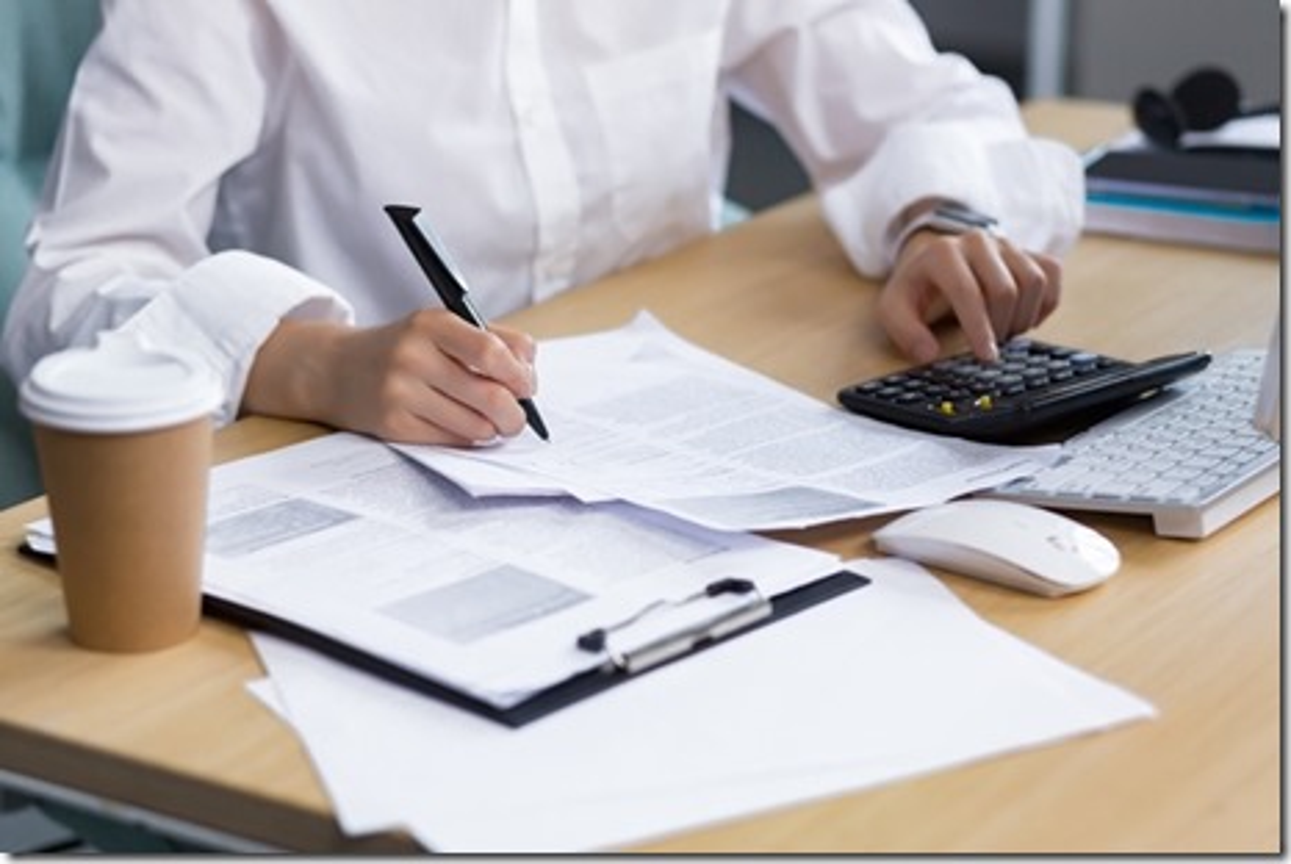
From the black clipboard at x=536, y=702 to the white keyboard at x=1170, y=455 it is 34 cm.
The extra depth of the white keyboard at x=1170, y=455 over the black clipboard at x=536, y=702 is 21 cm.
Along the camera's viewing axis, point x=566, y=189 is 178 cm out.
The straight-line distance between the black calculator at x=1015, y=391 and the disposable coffee cup at x=126, y=488 is 44 cm.
The black calculator at x=1015, y=391 appears at a camera distance of 149 cm.
The estimated depth of the disposable coffee cup at x=126, y=488 from the camera is 123 cm.
Measured from the camera, point x=835, y=605 is 130 cm away.
Between point x=843, y=336 and point x=34, y=660, the one more in the foreground is point x=34, y=660.
